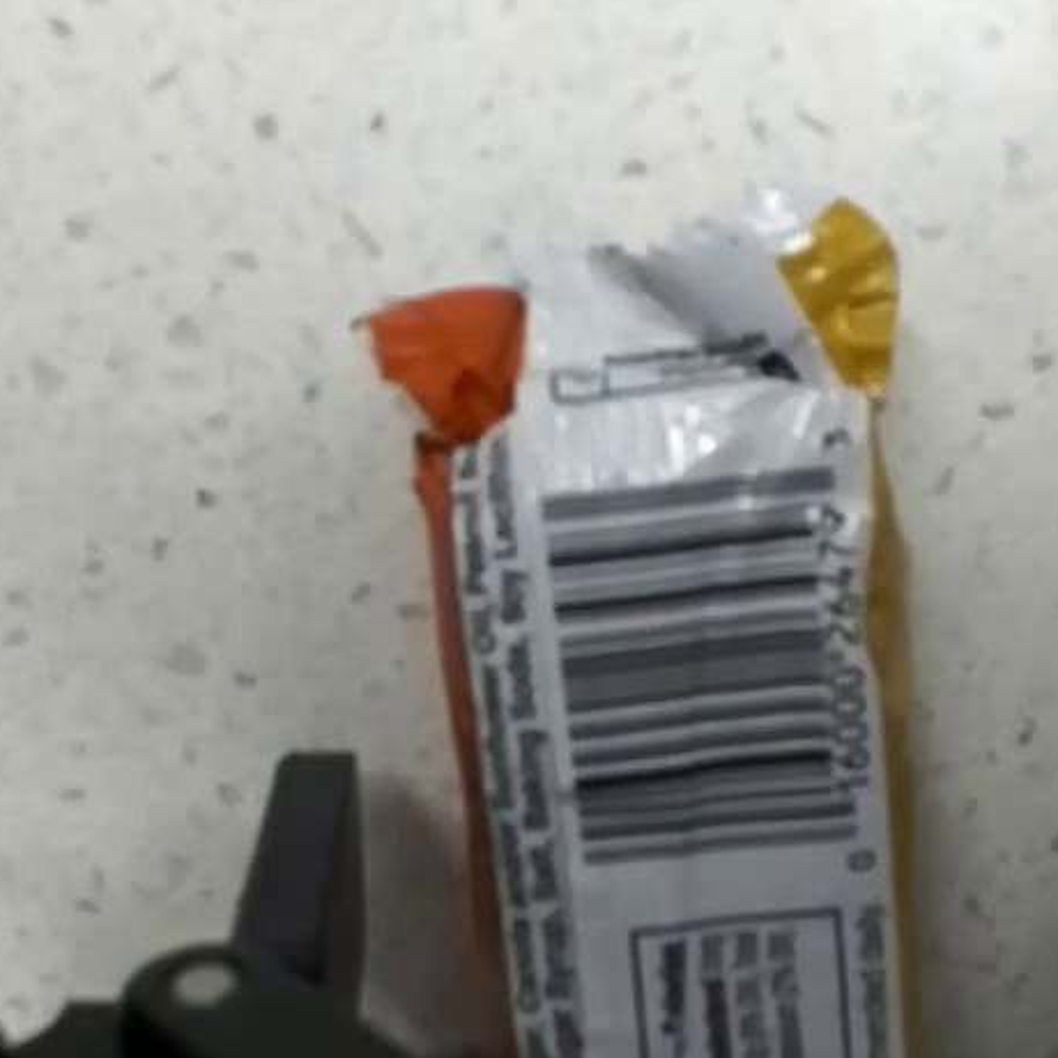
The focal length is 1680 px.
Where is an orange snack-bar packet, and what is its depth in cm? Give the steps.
Position in the image: (649, 385)
Edge pixels: (459, 746), (905, 665)
Size in the image = sqrt((905 - 459)**2 + (746 - 665)**2) = 453 px
Real size ~ 3.8 cm
Depth = focal length * real size / size in the image = 1680 * 3.8 / 453 = 14.1 cm
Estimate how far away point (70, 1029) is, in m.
0.120
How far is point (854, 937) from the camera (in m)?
0.143
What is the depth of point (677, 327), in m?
0.146
